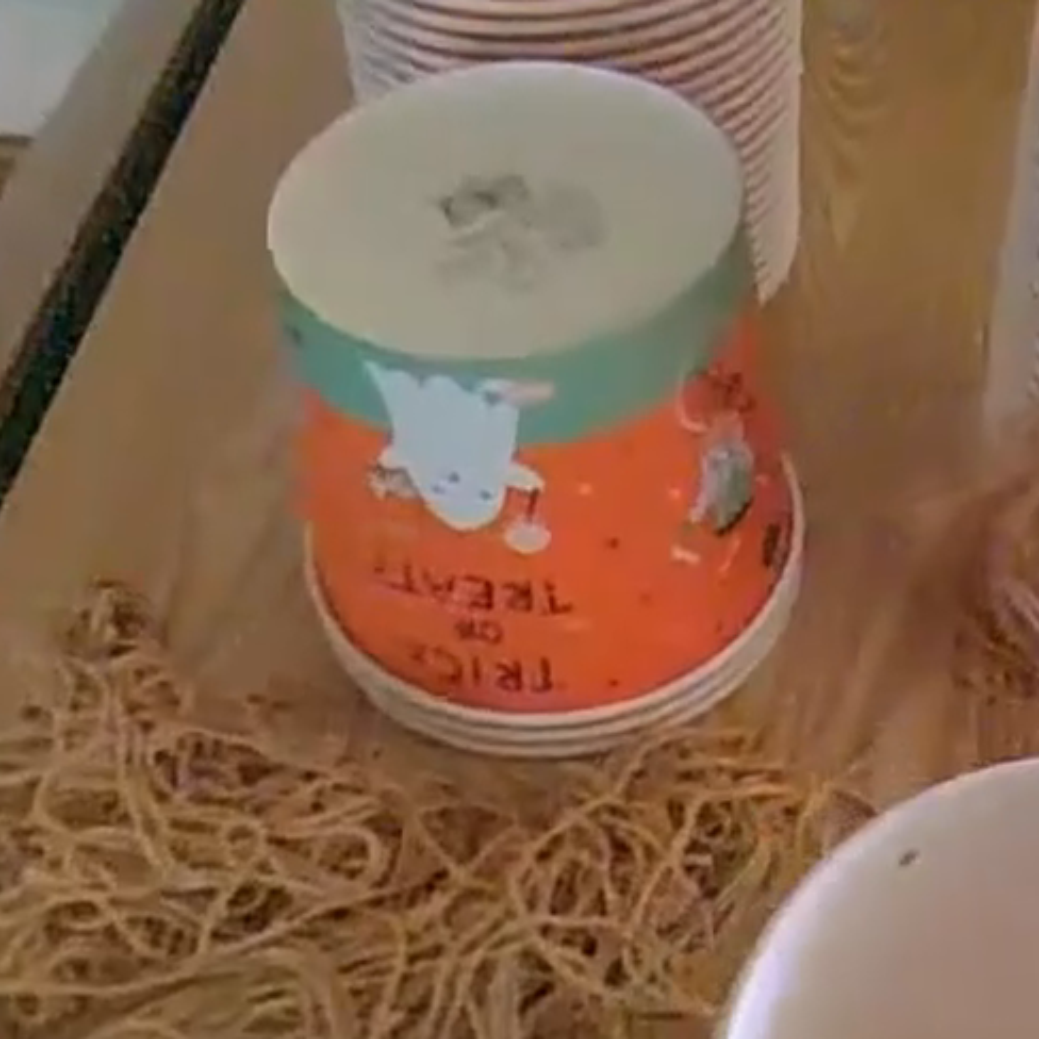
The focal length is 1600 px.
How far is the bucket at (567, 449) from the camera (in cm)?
47.8
